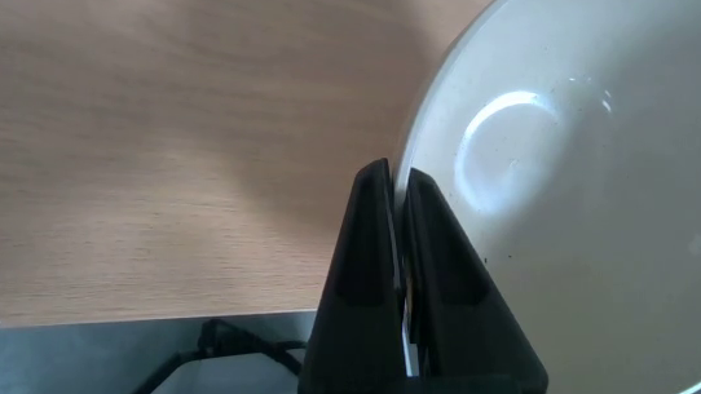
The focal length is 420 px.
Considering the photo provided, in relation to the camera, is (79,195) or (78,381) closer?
(79,195)

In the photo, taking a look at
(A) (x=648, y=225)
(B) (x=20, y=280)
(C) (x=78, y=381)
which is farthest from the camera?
(C) (x=78, y=381)

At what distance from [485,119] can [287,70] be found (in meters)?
0.084

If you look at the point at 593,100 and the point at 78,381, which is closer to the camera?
the point at 593,100

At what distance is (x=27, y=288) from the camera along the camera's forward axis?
127 millimetres

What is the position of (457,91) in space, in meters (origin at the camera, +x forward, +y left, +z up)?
(0.143, -0.037, 0.036)

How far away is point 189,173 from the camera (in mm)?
155

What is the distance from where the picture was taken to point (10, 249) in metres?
0.127

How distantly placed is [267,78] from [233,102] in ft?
0.061

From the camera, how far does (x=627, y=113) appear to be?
0.168 m

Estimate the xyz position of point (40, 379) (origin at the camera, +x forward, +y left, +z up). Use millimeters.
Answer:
(751, 545, -321)

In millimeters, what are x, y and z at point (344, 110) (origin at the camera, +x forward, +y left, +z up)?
(191, 2, 39)

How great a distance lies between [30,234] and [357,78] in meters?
0.138

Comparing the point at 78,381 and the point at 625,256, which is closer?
the point at 625,256

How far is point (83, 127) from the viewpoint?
0.141m

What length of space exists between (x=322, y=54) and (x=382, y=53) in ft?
0.108

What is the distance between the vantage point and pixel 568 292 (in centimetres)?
17.5

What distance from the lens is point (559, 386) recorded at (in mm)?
152

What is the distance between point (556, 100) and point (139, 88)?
0.519 feet

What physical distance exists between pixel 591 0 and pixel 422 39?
96mm

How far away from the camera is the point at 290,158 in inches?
6.87

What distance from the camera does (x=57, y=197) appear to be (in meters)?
0.135

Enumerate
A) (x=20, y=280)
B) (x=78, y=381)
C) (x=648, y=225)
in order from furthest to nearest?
(x=78, y=381)
(x=648, y=225)
(x=20, y=280)
